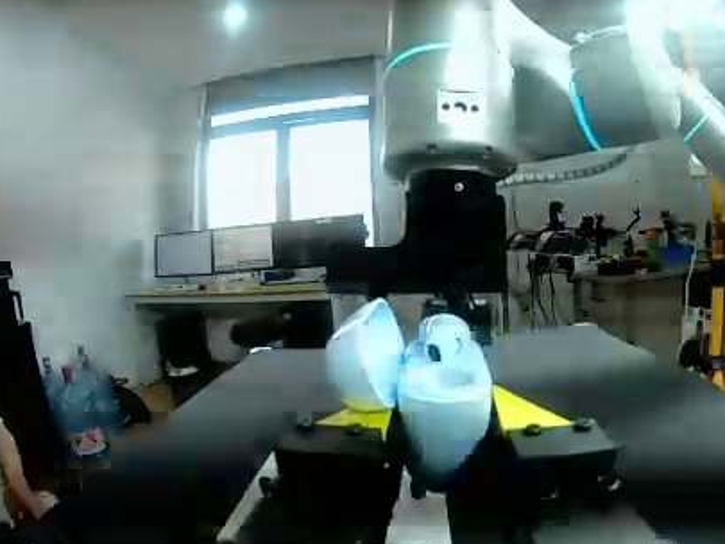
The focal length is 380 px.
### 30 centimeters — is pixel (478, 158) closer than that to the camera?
yes

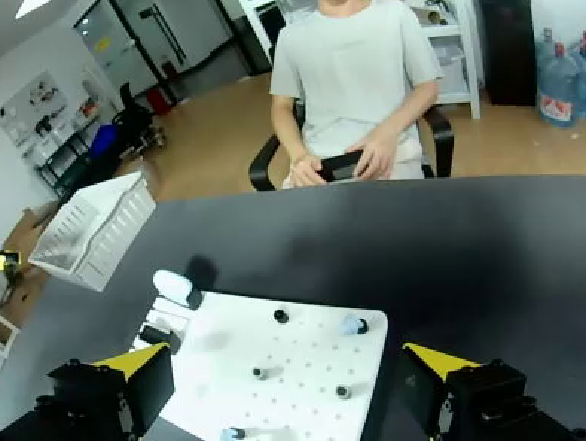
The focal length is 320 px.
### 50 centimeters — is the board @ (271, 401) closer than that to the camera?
yes

